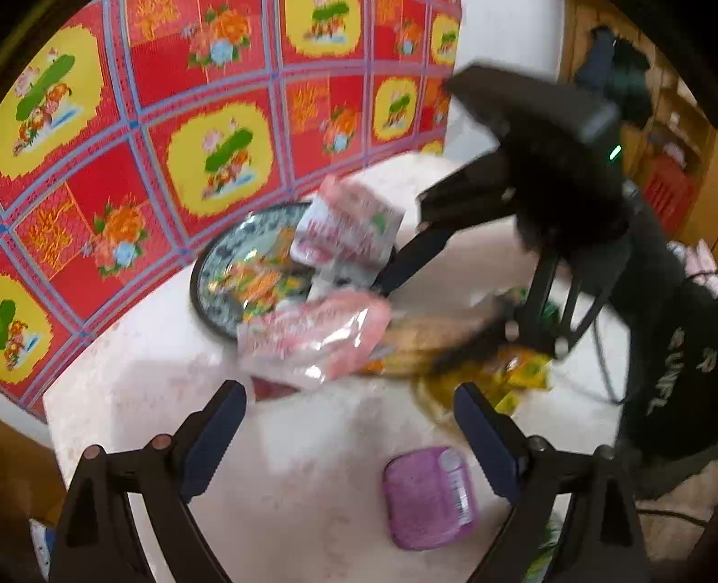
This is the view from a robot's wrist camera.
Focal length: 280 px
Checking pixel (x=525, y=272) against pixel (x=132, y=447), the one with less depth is pixel (x=132, y=447).
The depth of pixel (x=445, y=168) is 379 millimetres.
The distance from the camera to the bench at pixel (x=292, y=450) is 141 millimetres.
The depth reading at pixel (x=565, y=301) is 222 millimetres.
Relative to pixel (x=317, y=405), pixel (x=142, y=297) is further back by 67 millimetres.
